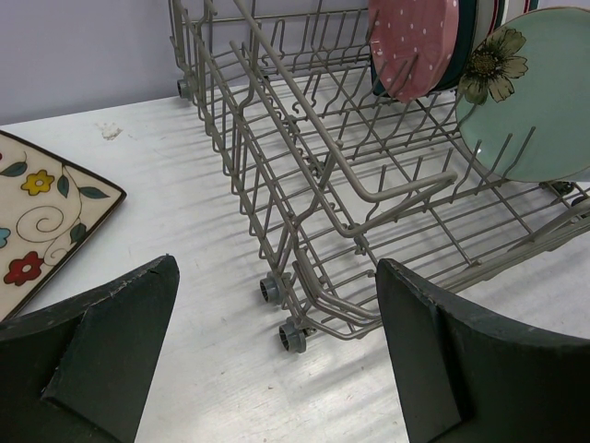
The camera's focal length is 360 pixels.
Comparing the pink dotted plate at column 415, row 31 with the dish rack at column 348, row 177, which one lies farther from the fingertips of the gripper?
pink dotted plate
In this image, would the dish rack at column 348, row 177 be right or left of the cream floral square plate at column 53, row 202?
right
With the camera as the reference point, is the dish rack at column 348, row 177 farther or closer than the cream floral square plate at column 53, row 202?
closer
